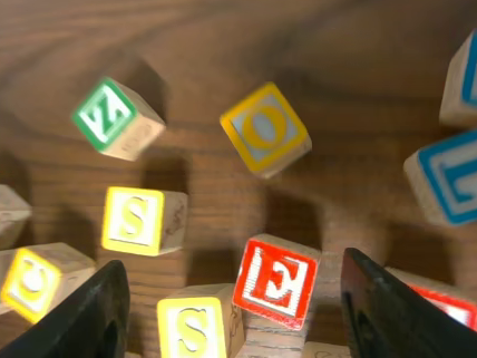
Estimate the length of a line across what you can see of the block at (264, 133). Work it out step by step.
Physical size ≈ 3.0 cm
Opposite edges: (238, 152), (295, 112)
Size in pixels = √((295 - 238)² + (152 - 112)²) = 70 px
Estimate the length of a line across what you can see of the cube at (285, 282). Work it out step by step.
Physical size ≈ 3.0 cm
Opposite edges: (240, 271), (312, 290)
Size in pixels = √((312 - 240)² + (290 - 271)²) = 74 px
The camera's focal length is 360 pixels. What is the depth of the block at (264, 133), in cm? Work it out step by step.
Distance = focal length · physical size / size in pixels = 360 · 3.0 / 70 = 15.4 cm
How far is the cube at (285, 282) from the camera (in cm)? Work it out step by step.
Distance = focal length · physical size / size in pixels = 360 · 3.0 / 74 = 14.6 cm
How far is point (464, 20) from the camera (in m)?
0.167
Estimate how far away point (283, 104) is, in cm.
15.7
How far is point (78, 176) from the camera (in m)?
0.220
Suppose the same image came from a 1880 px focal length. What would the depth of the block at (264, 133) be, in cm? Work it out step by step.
Distance = focal length · physical size / size in pixels = 1880 · 3.0 / 70 = 80.6 cm
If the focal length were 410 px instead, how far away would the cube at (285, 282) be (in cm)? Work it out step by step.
Distance = focal length · physical size / size in pixels = 410 · 3.0 / 74 = 16.6 cm
